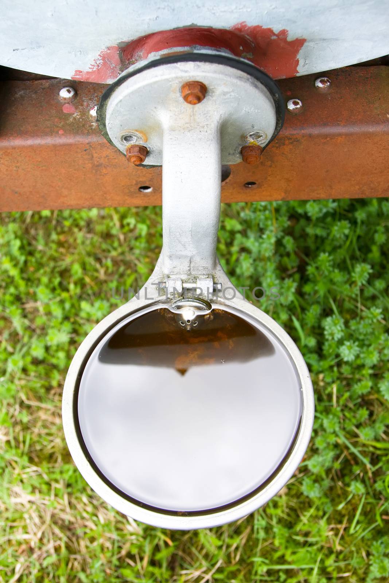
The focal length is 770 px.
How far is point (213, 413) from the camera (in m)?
0.803
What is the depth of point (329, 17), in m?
0.702
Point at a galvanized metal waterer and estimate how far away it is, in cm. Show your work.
Location: (188, 326)
Opposite edges: (185, 526), (192, 54)
Span in the image = sqrt((192 - 185)^2 + (526 - 54)^2) = 472 px
Actual span ≈ 47.5 cm
Distance from the camera = focal length * actual span / span in the image = 770 * 47.5 / 472 = 77.5 cm
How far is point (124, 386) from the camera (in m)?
0.797
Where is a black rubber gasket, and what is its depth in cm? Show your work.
Location: (204, 59)
Opposite edges: (104, 91), (274, 80)
Span in the image = sqrt((274 - 104)^2 + (91 - 80)^2) = 170 px
Actual span ≈ 15.3 cm
Distance from the camera = focal length * actual span / span in the image = 770 * 15.3 / 170 = 69.3 cm
